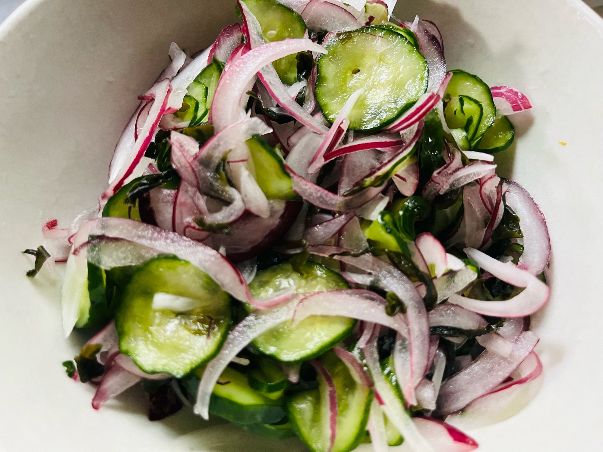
**Question:** distance from camera to the sliced red onion located at (179, 249)?
A. 149 millimeters
B. 106 millimeters
C. 75 millimeters
D. 54 millimeters
**Answer:** A

**Question:** How far into the scene is the spot at (466, 362), counting from the camera?
A. 759 millimeters
B. 173 millimeters
C. 284 millimeters
D. 464 millimeters
**Answer:** B

**Question:** I want to know how far the spot at (130, 0) is from the camera.
A. 69 millimeters
B. 113 millimeters
C. 185 millimeters
D. 43 millimeters
**Answer:** C

**Question:** How far away does the spot at (544, 270) sit from the point where this was shot?
A. 83 millimeters
B. 380 millimeters
C. 177 millimeters
D. 38 millimeters
**Answer:** C

